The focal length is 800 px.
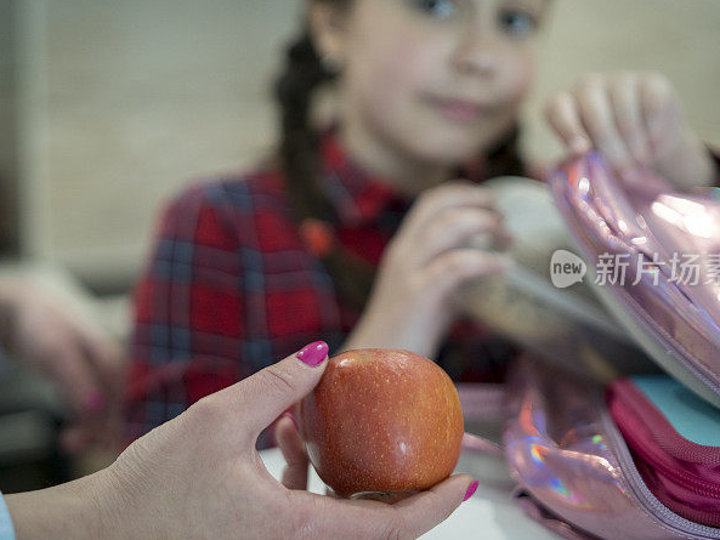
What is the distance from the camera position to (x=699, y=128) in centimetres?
44

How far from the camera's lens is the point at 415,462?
28cm

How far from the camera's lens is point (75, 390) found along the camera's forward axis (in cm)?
64

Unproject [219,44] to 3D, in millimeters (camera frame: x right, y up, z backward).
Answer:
(-269, 430, -1524)

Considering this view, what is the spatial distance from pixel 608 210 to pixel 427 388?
0.13 metres

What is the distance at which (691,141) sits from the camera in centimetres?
44

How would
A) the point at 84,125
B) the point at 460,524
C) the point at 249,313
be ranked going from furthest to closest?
the point at 84,125, the point at 249,313, the point at 460,524

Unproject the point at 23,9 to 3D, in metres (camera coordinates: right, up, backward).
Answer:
(-0.56, 0.44, -1.32)

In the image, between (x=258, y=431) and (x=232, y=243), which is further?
(x=232, y=243)

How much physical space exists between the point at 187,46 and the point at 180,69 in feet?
0.15

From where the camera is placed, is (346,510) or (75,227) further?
(75,227)

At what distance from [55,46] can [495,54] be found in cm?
117

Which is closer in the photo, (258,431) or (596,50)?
(258,431)

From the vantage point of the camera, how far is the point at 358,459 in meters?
0.28

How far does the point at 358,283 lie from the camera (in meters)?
0.59

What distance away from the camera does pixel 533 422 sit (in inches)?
14.8

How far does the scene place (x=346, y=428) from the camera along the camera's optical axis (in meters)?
0.28

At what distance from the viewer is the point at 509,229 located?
0.45m

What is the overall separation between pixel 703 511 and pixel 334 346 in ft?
0.96

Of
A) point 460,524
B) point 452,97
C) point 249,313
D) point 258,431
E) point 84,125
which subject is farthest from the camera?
point 84,125

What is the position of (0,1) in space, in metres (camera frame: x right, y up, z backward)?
(-0.59, 0.44, -1.30)

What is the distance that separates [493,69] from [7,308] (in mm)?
462

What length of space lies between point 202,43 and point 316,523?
136cm
